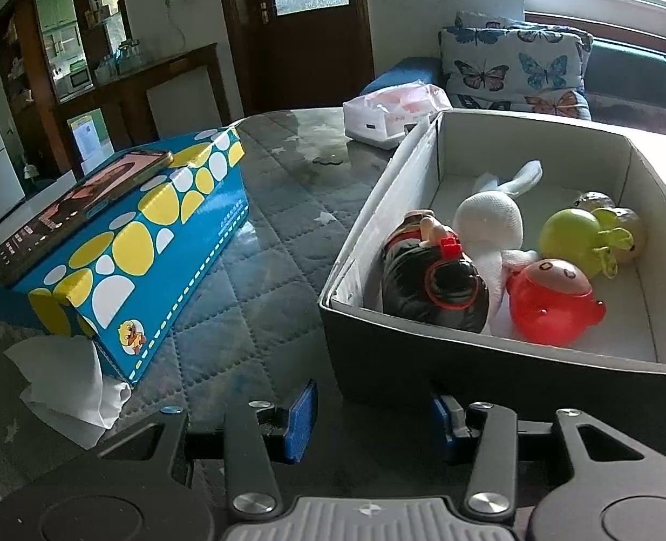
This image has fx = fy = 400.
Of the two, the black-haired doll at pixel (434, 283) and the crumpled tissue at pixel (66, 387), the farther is the crumpled tissue.
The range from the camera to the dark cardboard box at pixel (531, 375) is 13.5 centimetres.
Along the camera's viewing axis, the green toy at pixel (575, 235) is 21.7 centimetres out.
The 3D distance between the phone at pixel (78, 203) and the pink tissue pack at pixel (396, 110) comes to 35.5 centimetres.
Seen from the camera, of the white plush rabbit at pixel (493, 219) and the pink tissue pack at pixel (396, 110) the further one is the pink tissue pack.
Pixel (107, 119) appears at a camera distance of 264.7 centimetres.
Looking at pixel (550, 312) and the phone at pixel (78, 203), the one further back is the phone at pixel (78, 203).
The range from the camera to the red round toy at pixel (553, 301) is 18.2 centimetres.
